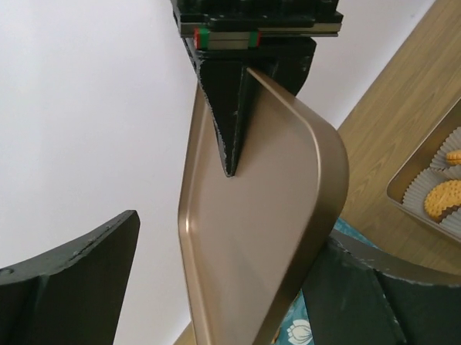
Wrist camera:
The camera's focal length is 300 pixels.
Q1. Suppose the lid seen at (255, 227) is moved to where the orange cookie seen at (444, 197) now sits. Which way does it go in the image, left or right?
A1. Right.

Q2. After the wrist spins the camera half a turn around its viewing axis, where would the orange cookie seen at (444, 197) be relative to the lid seen at (255, 227): right or left?
A2. Left.

Q3. Is `depth(the lid seen at (255, 227)) - depth(the orange cookie seen at (444, 197))` negative or positive?
A3. Negative.

